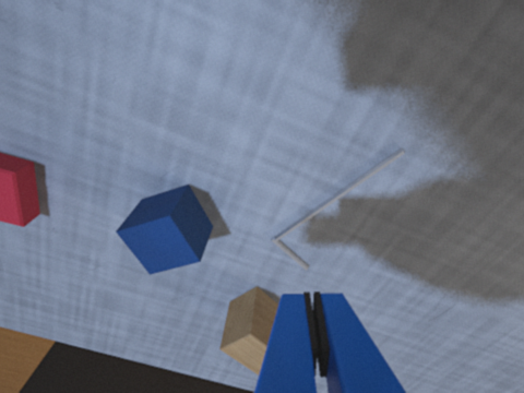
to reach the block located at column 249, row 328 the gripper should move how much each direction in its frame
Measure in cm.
Left by 2.6cm, down by 7.6cm, forward by 4.9cm.
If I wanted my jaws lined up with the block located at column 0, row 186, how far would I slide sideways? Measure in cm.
Left by 14.6cm.
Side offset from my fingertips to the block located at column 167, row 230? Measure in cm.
Left by 6.0cm.
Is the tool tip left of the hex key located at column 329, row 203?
Yes.
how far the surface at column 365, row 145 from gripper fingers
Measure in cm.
About 8.4cm.
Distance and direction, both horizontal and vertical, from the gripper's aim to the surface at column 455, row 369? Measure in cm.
Right by 13.3cm, down by 16.4cm.
